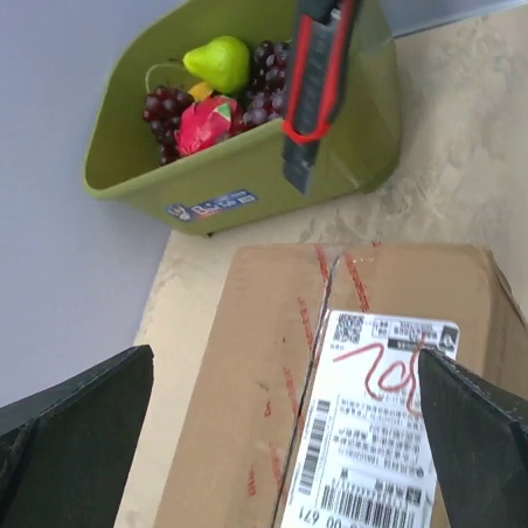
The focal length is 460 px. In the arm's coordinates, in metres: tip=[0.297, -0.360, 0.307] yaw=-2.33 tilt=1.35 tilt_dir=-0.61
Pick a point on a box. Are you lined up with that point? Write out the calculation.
Box: at (235, 458)
Where the gripper would land if it went straight down: (406, 410)
Offset right in the picture ≈ -0.108 m
Offset up in the picture ≈ -0.017 m
Picture right, in the arm's axes = (cos(yaw), sin(yaw)) = (cos(-2.33), sin(-2.33)) = (-0.688, -0.725)
Picture up, in the arm's axes = (-sin(yaw), cos(yaw)) = (0.725, -0.688)
Move = offset right × picture right + offset up × picture up = -0.108 × (-0.688, -0.725) + (-0.017) × (0.725, -0.688) = (0.062, 0.090) m
Target = tip + move = (0.297, -0.360) + (0.062, 0.090) = (0.359, -0.270) m
Length of the move = √(0.062² + 0.090²) = 0.109 m
Lined up (within 0.02 m)? 0.109 ≥ 0.02, so no
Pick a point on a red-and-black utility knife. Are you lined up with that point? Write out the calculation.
Red-and-black utility knife: at (320, 43)
Where the gripper would land if it went straight down: (406, 410)
Offset right in the picture ≈ 0.009 m, after correcting for the viewing angle (in raw pixels, the point is left of the landing spot)
Offset up in the picture ≈ 0.167 m
Picture right, in the arm's axes = (cos(yaw), sin(yaw)) = (cos(-2.33), sin(-2.33)) = (-0.688, -0.725)
Picture up, in the arm's axes = (-sin(yaw), cos(yaw)) = (0.725, -0.688)
Move = offset right × picture right + offset up × picture up = 0.009 × (-0.688, -0.725) + 0.167 × (0.725, -0.688) = (0.115, -0.121) m
Target = tip + move = (0.297, -0.360) + (0.115, -0.121) = (0.412, -0.481) m
Length of the move = √(0.115² + (-0.121)²) = 0.167 m
Lined up (within 0.02 m)? 0.167 ≥ 0.02, so no
